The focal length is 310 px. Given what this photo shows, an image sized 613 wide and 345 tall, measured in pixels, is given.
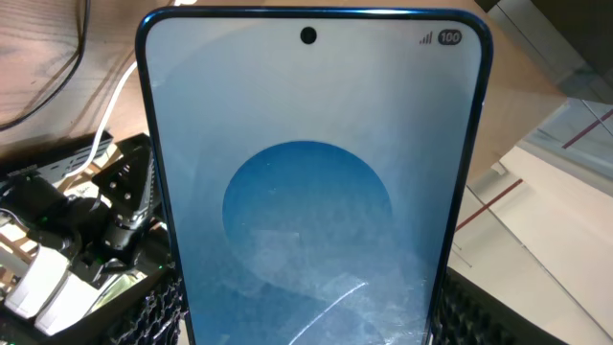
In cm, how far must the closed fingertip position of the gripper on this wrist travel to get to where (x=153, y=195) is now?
34.6

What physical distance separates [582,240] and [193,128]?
3.13m

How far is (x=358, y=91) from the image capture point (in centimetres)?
6.7

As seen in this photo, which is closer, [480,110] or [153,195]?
[480,110]

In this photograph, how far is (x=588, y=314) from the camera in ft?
7.62

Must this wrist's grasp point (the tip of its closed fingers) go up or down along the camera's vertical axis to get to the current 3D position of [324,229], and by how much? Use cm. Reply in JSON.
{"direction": "up", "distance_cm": 1.9}

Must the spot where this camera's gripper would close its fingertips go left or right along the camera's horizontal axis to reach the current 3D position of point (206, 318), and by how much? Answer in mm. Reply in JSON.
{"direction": "left", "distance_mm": 30}

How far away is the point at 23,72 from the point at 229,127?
0.44 meters

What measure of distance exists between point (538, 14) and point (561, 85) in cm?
19.3

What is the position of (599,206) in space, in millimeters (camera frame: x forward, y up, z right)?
(2164, -236, 2040)

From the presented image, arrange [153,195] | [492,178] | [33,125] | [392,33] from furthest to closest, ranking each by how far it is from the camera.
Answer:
[492,178]
[33,125]
[153,195]
[392,33]

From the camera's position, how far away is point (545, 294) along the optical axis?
2.62m

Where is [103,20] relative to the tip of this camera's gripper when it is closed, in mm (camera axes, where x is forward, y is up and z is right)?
(309, 234, -268)

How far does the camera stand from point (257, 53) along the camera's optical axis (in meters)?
0.07

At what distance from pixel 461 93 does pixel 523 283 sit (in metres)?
3.46

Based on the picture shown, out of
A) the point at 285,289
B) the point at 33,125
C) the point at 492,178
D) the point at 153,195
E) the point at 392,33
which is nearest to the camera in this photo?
the point at 392,33

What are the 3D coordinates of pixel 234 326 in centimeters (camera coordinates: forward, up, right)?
(9.3, -4.6, -2.2)

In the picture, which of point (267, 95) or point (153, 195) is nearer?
point (267, 95)

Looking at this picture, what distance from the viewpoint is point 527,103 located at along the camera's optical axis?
2.632 ft

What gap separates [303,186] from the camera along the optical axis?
77 mm

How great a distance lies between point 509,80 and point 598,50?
0.636 feet

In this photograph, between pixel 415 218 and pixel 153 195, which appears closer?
pixel 415 218

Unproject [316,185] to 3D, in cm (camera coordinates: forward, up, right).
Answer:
(7.7, -0.3, 0.2)

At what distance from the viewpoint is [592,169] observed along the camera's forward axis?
2212mm

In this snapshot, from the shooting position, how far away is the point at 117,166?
36.1 centimetres

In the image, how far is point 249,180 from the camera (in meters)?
0.08

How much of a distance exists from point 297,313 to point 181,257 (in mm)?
37
